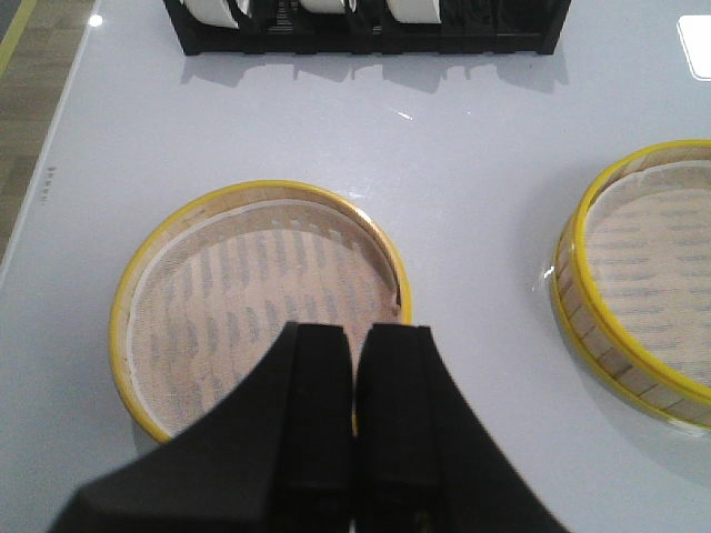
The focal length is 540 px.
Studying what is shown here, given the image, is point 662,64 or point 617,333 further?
point 662,64

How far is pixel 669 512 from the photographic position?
0.378 metres

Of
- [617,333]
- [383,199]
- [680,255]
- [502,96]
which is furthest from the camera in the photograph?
[502,96]

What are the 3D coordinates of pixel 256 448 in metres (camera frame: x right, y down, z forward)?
(-0.013, 0.028, 0.073)

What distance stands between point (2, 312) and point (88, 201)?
12.2cm

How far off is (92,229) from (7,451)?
196 millimetres

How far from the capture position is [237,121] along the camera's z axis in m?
0.565

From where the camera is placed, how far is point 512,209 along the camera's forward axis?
500 millimetres

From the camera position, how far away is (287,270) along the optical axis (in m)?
0.460

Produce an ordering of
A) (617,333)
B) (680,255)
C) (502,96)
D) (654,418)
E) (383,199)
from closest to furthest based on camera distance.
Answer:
(617,333), (654,418), (680,255), (383,199), (502,96)

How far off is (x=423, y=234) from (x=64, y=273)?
0.322 metres

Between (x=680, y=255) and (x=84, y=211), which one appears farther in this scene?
(x=84, y=211)

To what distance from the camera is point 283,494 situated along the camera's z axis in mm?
71

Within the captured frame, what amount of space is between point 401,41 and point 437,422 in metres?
0.559

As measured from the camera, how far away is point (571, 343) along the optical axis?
0.433 meters

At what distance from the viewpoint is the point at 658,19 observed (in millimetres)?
609

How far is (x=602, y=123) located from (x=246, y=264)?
372 mm

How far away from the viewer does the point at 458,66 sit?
23.14 inches

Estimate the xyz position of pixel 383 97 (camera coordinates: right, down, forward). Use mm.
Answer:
(29, -152, 572)

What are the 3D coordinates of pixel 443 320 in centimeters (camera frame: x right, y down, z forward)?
(7.3, 6.6, 45.5)

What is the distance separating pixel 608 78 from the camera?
0.570 m

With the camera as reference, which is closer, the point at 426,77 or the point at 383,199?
the point at 383,199

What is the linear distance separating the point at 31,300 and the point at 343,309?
274 mm
